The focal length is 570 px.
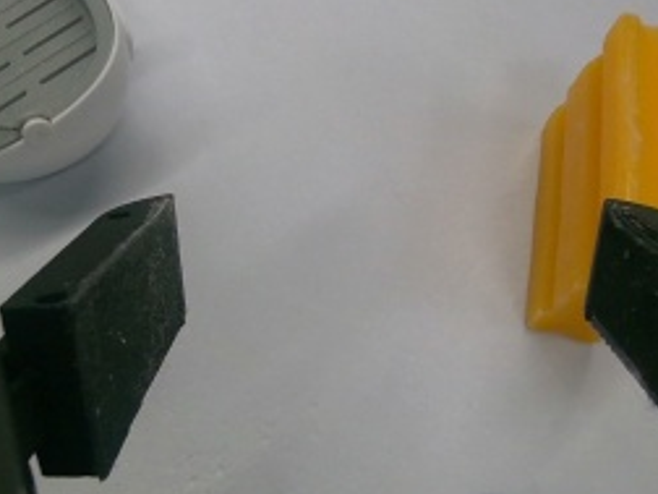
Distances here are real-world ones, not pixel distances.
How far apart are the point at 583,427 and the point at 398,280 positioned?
0.087 metres

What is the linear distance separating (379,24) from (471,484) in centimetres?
21.9

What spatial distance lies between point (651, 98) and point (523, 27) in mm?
126

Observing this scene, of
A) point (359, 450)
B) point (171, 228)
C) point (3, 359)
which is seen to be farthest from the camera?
point (359, 450)

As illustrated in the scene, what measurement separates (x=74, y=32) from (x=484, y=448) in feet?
0.705

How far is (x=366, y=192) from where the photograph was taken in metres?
0.243

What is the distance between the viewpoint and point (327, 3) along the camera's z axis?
0.961 feet

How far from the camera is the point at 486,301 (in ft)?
0.736

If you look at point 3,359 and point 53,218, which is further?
point 53,218

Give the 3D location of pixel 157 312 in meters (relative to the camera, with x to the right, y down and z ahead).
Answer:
(-0.029, 0.011, 0.098)

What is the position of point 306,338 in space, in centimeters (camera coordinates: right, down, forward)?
(-0.8, 3.4, 21.2)

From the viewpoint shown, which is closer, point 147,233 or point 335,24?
point 147,233

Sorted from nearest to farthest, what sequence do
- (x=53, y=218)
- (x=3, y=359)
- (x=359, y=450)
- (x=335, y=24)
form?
(x=3, y=359), (x=359, y=450), (x=53, y=218), (x=335, y=24)

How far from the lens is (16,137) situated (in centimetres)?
18.8

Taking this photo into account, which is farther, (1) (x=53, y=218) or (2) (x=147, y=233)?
(1) (x=53, y=218)

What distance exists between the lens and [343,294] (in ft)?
0.725

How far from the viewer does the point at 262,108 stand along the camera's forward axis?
10.21 inches

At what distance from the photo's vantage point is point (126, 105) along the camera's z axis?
0.253 meters

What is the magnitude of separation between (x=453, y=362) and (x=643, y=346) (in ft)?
0.413

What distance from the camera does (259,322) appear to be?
0.213 metres

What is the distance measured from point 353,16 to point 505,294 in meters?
0.162

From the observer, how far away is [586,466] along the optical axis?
198mm

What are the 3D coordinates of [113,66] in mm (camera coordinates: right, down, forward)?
(-74, -62, 199)
